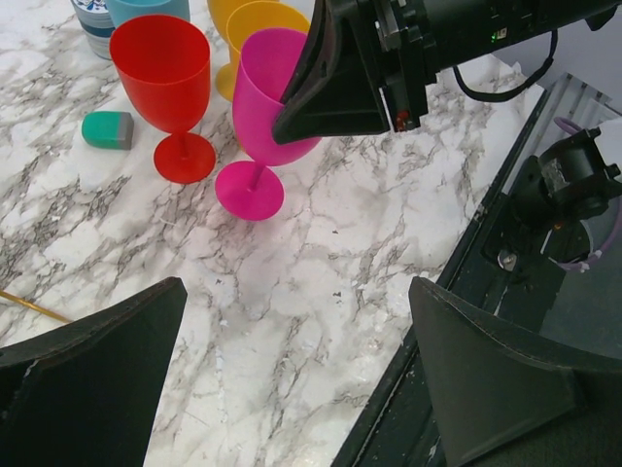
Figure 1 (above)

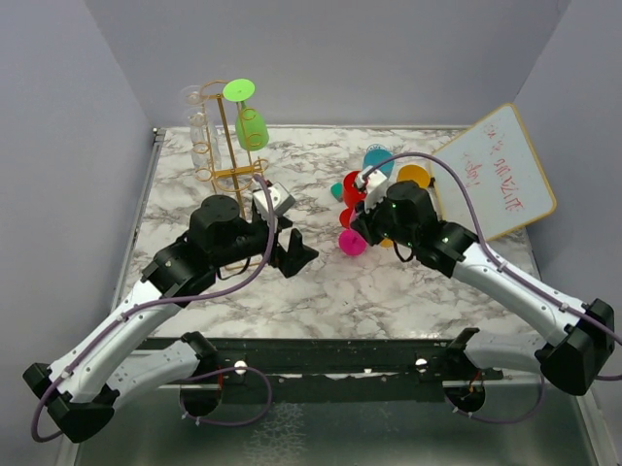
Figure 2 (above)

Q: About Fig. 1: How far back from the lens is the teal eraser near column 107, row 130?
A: 0.452 meters
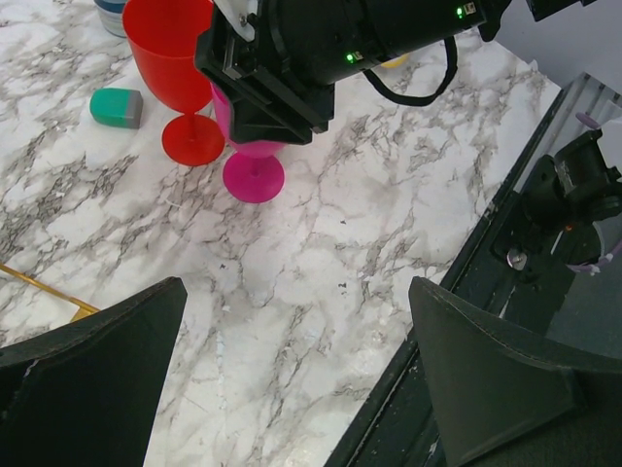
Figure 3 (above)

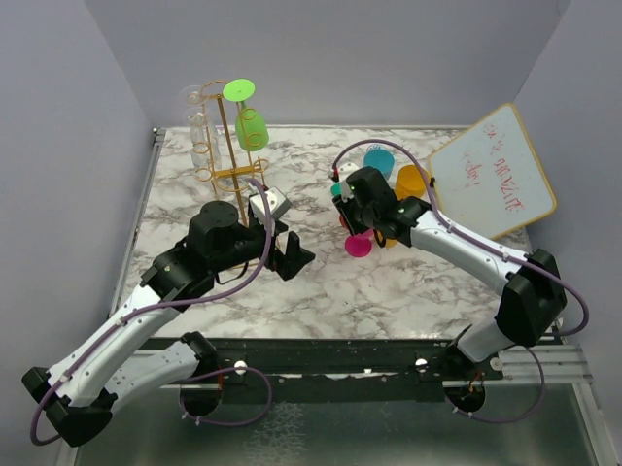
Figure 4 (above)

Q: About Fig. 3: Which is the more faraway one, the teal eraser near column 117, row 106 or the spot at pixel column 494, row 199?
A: The spot at pixel column 494, row 199
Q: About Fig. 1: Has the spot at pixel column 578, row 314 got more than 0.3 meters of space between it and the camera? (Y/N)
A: Y
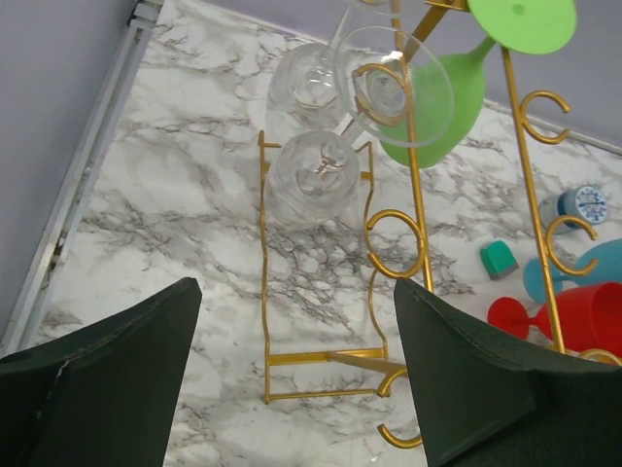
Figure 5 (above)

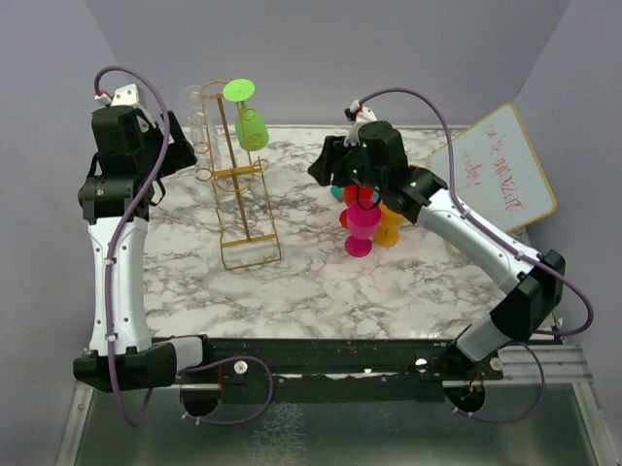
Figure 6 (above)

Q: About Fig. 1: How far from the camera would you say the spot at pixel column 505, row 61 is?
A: 0.697 meters
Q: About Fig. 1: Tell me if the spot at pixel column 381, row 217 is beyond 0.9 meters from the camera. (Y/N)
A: N
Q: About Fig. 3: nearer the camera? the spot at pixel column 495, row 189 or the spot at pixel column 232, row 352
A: The spot at pixel column 232, row 352
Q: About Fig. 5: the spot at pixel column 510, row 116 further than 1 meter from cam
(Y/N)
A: N
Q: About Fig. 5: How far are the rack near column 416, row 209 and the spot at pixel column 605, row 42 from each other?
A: 0.544 meters
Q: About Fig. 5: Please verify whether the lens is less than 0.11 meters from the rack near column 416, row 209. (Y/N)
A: N
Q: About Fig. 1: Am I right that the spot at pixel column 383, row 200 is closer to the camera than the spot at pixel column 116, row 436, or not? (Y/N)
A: N
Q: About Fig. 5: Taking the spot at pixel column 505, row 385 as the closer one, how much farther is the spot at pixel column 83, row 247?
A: 0.395 meters
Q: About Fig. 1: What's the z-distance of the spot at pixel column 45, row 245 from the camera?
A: 0.412 meters
